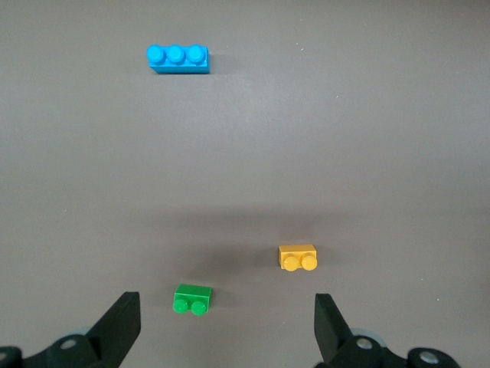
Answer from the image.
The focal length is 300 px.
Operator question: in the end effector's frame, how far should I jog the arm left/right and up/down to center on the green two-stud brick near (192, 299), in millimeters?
left by 88, then down by 168
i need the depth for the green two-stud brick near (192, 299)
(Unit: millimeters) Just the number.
527
